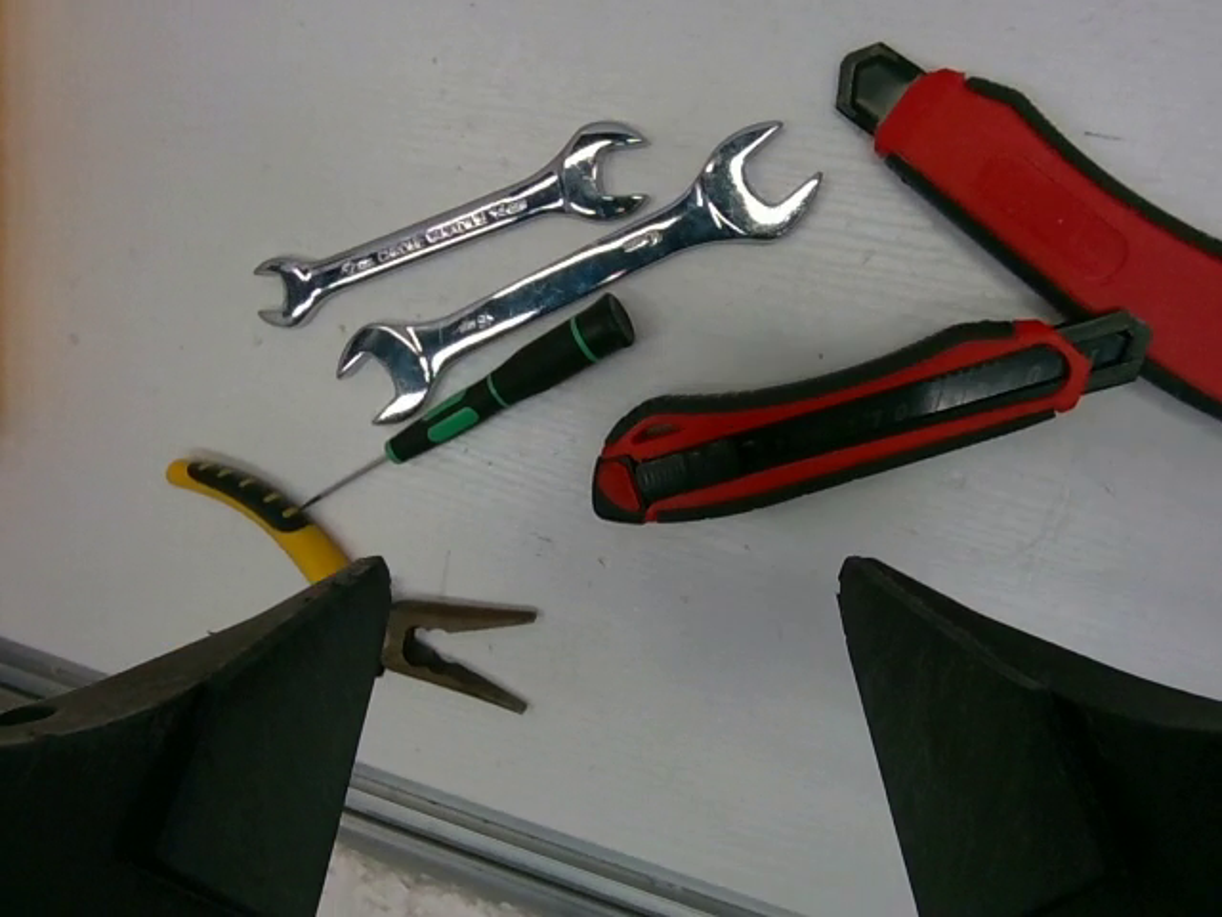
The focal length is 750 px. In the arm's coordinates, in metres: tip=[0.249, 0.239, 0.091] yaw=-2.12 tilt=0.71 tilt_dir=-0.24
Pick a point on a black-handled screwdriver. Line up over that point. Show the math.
Black-handled screwdriver: pixel (592, 335)
Spot straight below the gripper: (684, 494)
Error right in the picture ~ -0.029 m
Error up in the picture ~ 0.049 m
Picture right, in the arm's axes = (cos(yaw), sin(yaw)) = (cos(-2.12), sin(-2.12)) = (-0.522, -0.853)
Picture up, in the arm's axes = (-sin(yaw), cos(yaw)) = (0.853, -0.522)
Move = error right * picture right + error up * picture up = -0.029 * (-0.522, -0.853) + 0.049 * (0.853, -0.522) = (0.057, -0.001) m
Goal = tip + move = (0.249, 0.239) + (0.057, -0.001) = (0.306, 0.238) m
Distance to move = sqrt(0.057**2 + (-0.001)**2) = 0.057 m
Lined up already (within 0.02 m)? 0.057 >= 0.02, so no
